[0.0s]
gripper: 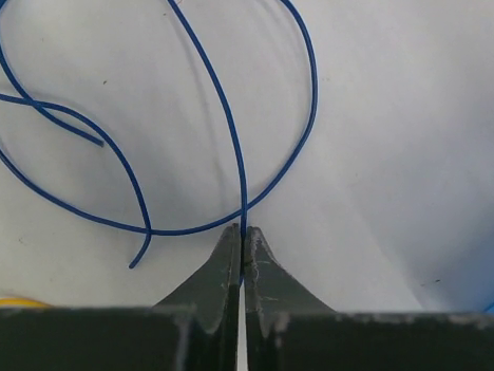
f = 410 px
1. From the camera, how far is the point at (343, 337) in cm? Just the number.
3.3
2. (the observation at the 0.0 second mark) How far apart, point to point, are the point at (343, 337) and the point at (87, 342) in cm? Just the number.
2.1
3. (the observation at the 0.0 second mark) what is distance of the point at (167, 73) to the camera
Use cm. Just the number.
14.2
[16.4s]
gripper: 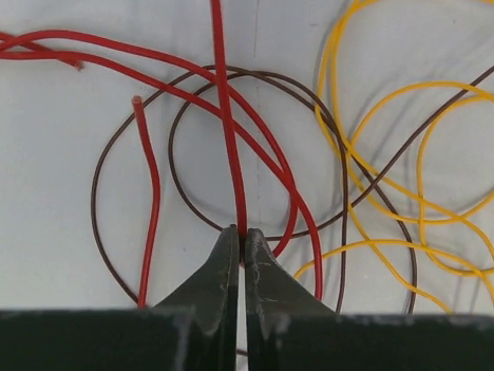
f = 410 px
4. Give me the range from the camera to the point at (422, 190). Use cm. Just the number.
17.7
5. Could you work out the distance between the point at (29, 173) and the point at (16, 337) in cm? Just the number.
16.8
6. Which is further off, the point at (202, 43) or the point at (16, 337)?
point at (202, 43)
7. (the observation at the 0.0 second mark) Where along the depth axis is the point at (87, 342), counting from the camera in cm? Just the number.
3.3
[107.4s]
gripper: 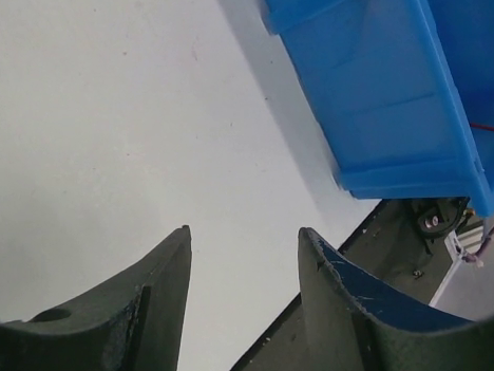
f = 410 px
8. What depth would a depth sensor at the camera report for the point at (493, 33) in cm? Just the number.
33.8
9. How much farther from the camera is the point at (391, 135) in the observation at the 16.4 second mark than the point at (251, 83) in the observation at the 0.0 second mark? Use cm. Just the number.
2.8
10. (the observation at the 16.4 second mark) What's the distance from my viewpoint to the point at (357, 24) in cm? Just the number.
16.6
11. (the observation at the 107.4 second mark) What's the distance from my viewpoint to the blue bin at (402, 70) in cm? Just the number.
26.0
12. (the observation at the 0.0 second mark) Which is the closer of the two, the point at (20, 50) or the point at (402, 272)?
point at (20, 50)
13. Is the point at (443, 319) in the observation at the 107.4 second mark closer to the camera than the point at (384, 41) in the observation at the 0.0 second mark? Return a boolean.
true
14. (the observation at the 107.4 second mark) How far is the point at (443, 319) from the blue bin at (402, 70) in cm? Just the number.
22.3
